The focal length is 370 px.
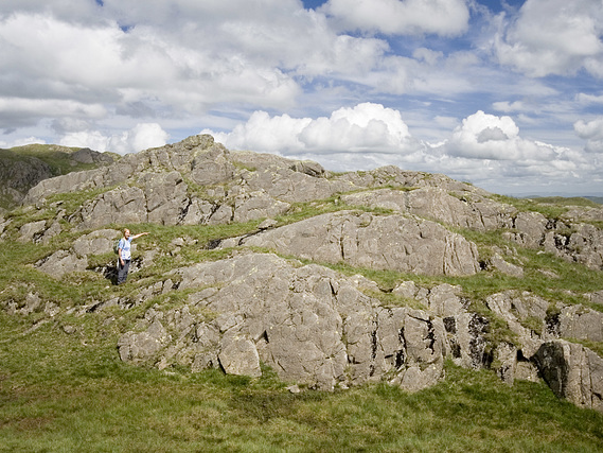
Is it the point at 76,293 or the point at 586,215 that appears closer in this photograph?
the point at 76,293

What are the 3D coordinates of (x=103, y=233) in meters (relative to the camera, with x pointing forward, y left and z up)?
(42.53, 22.09, -0.84)

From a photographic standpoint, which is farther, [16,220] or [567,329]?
[16,220]

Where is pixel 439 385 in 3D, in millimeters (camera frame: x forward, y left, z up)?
(23727, -8917, -10277)

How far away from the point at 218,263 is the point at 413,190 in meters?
30.1

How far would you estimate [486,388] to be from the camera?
23.3m

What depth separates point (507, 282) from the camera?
3426cm

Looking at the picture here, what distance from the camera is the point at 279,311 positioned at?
26.9 meters

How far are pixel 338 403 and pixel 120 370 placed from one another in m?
14.3

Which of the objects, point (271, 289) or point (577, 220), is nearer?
point (271, 289)

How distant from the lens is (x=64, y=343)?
27935 mm

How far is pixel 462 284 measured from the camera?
110 feet

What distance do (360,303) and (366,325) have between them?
1.76 meters

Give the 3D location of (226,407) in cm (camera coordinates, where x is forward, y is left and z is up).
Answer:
(2132, 425, -1029)

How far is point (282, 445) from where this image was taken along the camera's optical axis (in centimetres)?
1756

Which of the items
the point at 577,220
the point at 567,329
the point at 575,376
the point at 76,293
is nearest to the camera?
the point at 575,376

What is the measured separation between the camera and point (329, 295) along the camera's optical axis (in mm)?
27766

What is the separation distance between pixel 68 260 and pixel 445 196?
151 ft

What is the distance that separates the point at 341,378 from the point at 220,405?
7.74m

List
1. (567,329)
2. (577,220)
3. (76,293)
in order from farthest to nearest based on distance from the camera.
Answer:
(577,220) > (76,293) > (567,329)

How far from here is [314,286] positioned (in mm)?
28325

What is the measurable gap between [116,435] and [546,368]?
25.4 meters

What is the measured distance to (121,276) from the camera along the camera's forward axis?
113 ft
